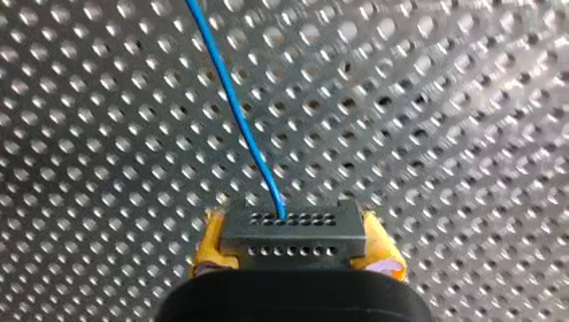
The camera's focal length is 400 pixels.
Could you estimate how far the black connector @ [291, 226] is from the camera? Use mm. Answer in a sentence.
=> The estimated depth of the black connector @ [291, 226] from the camera is 117 millimetres.
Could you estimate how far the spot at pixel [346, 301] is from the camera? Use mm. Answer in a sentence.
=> The estimated depth of the spot at pixel [346, 301] from the camera is 79 millimetres.
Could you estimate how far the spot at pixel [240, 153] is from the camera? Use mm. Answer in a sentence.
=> The estimated depth of the spot at pixel [240, 153] from the camera is 251 millimetres.
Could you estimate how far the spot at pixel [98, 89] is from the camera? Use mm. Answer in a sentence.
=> The estimated depth of the spot at pixel [98, 89] from the camera is 245 millimetres.
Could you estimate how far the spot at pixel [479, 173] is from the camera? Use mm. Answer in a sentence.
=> The estimated depth of the spot at pixel [479, 173] from the camera is 238 millimetres.
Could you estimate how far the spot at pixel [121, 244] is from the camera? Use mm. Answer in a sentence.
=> The estimated depth of the spot at pixel [121, 244] from the camera is 293 millimetres.
